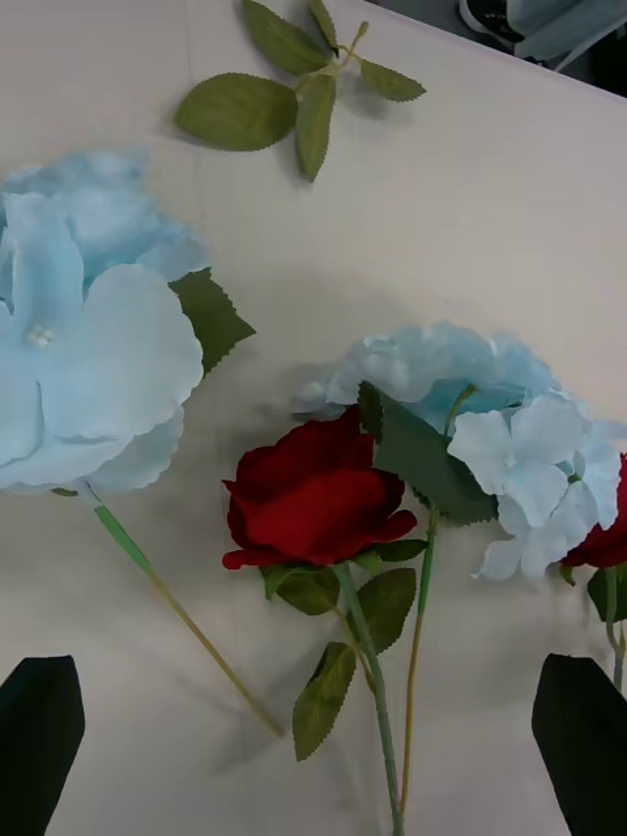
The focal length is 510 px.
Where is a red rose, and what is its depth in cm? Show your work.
Position in the image: (315, 503)
Edge pixels: (281, 439), (329, 565)
Size in the image = sqrt((329 - 281)**2 + (565 - 439)**2) = 135 px
True size ~ 5.9 cm
Distance = focal length * true size / size in the image = 510 * 5.9 / 135 = 22.3 cm
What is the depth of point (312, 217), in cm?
29.9
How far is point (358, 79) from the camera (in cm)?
31.9
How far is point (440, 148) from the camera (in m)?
0.348
